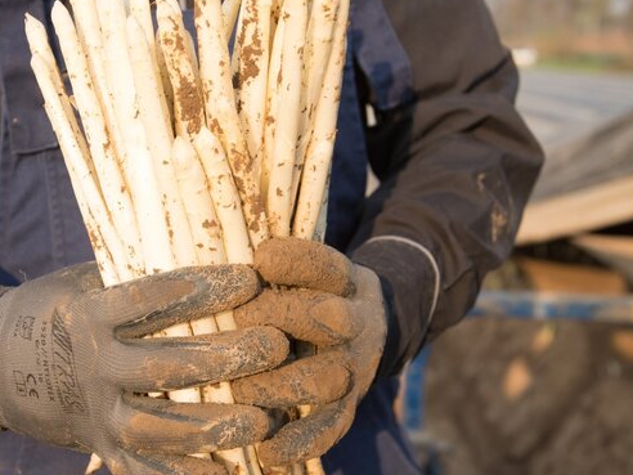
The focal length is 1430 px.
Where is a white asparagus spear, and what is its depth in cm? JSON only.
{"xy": [97, 72], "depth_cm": 72.8}
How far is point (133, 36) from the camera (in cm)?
69.1
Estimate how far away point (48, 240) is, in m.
0.818
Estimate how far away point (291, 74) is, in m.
0.725
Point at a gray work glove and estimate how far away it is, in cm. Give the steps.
Location: (322, 323)
Edge pixels: (304, 460), (319, 243)
Apparent size = sqrt((319 - 304)**2 + (460 - 243)**2) = 218 px
True size ~ 11.0 cm
Distance from the camera = focal length * true size / apparent size = 1430 * 11.0 / 218 = 72.2 cm
